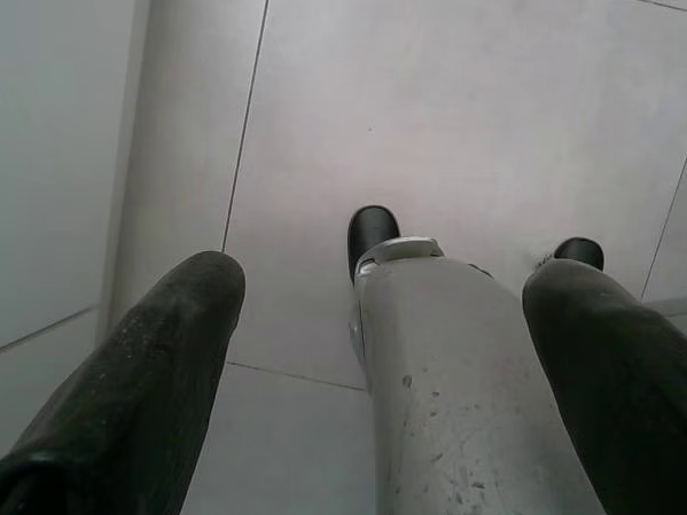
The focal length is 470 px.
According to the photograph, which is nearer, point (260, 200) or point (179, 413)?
point (179, 413)

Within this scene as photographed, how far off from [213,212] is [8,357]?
27.9cm

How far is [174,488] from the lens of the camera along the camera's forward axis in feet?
0.225

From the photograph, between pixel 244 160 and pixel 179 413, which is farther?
pixel 244 160

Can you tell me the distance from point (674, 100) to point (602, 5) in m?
0.156

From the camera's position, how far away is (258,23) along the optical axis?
1.957ft

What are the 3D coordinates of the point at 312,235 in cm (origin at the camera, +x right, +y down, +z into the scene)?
(-4.1, -2.9, 62.4)

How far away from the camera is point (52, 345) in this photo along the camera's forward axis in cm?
48.5

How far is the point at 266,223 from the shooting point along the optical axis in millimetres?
623

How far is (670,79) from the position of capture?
601 mm

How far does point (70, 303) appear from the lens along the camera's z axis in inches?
19.60

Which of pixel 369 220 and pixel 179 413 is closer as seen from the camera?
pixel 179 413

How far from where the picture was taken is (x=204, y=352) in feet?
0.250

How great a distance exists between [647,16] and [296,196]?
1.660 feet

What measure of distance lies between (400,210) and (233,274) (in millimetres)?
534

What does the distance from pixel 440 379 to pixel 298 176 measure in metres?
0.513

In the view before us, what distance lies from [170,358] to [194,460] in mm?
23

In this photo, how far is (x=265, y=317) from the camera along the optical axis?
0.639 meters

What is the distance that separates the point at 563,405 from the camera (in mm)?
87

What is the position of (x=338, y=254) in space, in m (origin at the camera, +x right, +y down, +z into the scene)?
(-0.006, -0.005, 0.625)

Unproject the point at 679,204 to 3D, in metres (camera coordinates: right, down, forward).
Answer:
(0.453, -0.071, 0.619)
